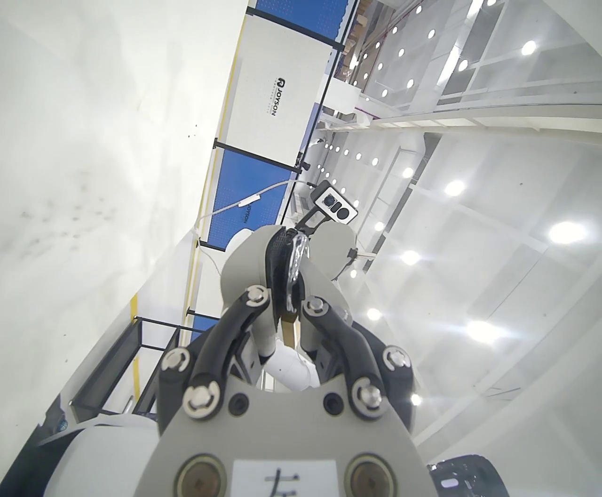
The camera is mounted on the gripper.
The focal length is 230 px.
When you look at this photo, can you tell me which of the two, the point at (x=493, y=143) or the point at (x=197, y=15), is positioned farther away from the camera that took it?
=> the point at (x=493, y=143)
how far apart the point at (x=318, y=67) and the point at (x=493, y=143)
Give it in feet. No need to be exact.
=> 19 ft
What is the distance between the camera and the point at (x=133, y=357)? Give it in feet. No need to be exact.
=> 7 ft
